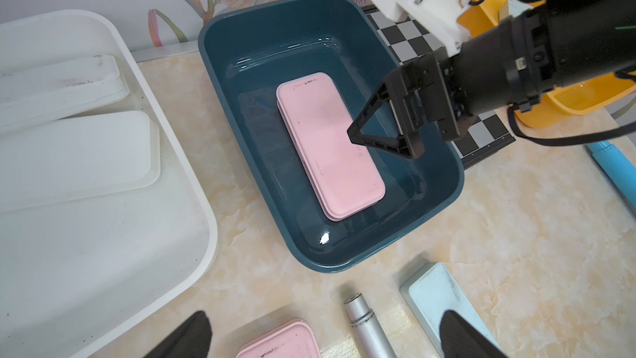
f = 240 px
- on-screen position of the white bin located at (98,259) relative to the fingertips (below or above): above
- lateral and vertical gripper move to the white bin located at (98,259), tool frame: 25.9 centimeters left; 10.1 centimeters down
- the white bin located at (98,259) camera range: 27.2 centimeters
